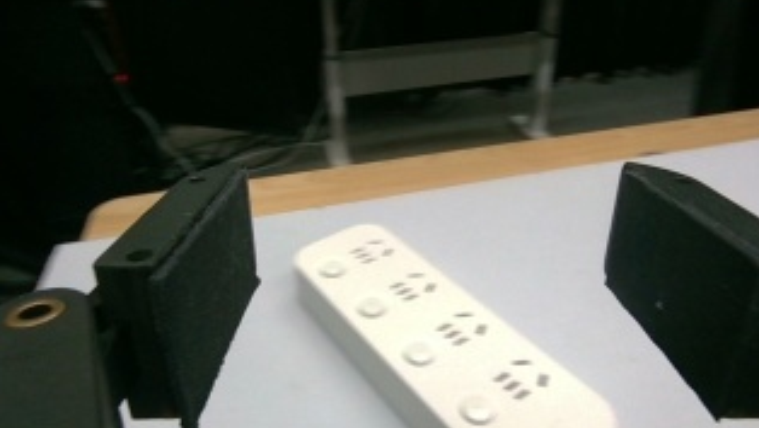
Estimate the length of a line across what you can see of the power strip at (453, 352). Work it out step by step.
Actual span ≈ 7.5 cm
Edge pixels: (402, 418), (487, 310)
Apparent span = √((487 − 402)² + (418 − 310)²) = 137 px
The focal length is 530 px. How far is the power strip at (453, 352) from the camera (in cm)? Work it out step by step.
Distance from the camera = focal length × actual span / apparent span = 530 × 7.5 / 137 = 29.0 cm
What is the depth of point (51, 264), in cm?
39.1
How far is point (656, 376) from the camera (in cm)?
29.4
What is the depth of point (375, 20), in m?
2.235
